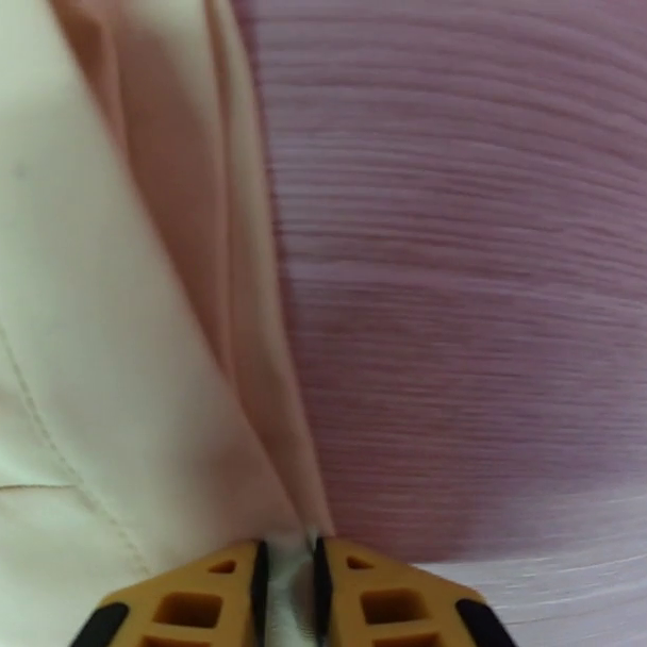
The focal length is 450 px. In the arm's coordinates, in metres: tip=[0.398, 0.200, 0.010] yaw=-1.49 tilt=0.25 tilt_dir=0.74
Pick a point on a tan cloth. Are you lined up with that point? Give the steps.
Tan cloth: pixel (59, 319)
Where the gripper would land: (296, 557)
Offset right in the image ≈ -0.045 m
Offset up in the image ≈ 0.054 m
Image right, in the arm's axes = (cos(yaw), sin(yaw)) = (cos(-1.49), sin(-1.49)) = (0.081, -0.997)
Image up, in the arm's axes = (-sin(yaw), cos(yaw)) = (0.997, 0.081)
Move = offset right · image right + offset up · image up = -0.045 · (0.081, -0.997) + 0.054 · (0.997, 0.081) = (0.050, 0.049) m
Goal = tip + move = (0.398, 0.200) + (0.050, 0.049) = (0.448, 0.249) m
Length of the move = √(0.050² + 0.049²) = 0.070 m
Lined up (within 0.02 m)? 0.070 ≥ 0.02, so no
